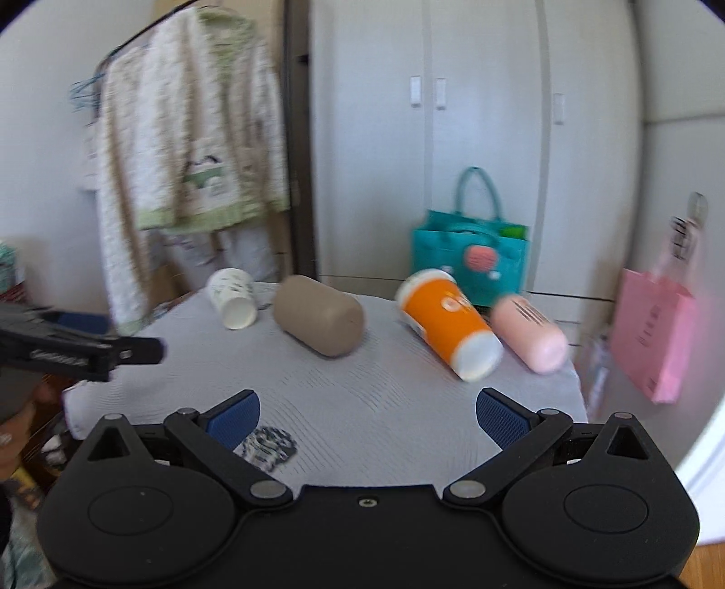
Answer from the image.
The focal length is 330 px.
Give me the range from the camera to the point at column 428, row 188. About 940 mm from the camera.
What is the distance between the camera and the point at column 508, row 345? The camera is 426 mm from the point at column 508, row 345.
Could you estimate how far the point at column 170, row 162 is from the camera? Somewhere near 618 mm.
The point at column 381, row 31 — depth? Close to 733 mm.
